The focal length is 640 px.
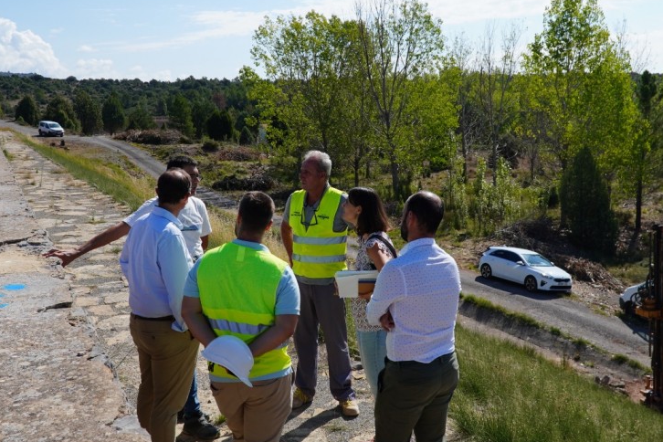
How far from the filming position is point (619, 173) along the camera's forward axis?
2747 centimetres

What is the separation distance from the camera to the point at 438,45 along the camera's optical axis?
29500mm

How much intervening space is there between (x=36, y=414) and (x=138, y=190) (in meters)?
14.6

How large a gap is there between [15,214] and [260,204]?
5568 mm

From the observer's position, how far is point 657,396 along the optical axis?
39.7 ft

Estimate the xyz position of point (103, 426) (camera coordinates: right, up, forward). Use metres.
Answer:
(-0.97, -0.87, 2.75)

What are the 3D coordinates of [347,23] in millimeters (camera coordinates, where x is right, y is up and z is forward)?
(790, 9767, 30760)

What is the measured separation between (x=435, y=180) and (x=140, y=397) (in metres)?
33.6

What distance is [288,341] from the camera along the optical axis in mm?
2954

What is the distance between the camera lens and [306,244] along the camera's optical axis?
176 inches

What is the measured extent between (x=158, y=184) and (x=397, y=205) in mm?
26688

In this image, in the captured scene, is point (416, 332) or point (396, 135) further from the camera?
point (396, 135)

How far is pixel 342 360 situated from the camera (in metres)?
4.57

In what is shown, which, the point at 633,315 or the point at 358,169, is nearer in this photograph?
the point at 633,315

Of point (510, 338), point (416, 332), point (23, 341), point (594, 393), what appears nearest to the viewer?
point (416, 332)

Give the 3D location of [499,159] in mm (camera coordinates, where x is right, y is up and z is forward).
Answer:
(7565, 2813, 28770)

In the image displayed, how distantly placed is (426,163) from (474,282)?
1656 cm

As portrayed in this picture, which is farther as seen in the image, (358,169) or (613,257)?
(358,169)

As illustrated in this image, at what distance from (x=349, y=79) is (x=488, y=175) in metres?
12.6

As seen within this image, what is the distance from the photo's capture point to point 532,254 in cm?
2056

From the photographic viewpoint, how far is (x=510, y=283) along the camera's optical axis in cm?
2063

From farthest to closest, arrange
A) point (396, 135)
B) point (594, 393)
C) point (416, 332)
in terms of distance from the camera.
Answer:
point (396, 135), point (594, 393), point (416, 332)

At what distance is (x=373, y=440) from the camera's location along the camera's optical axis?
419 centimetres
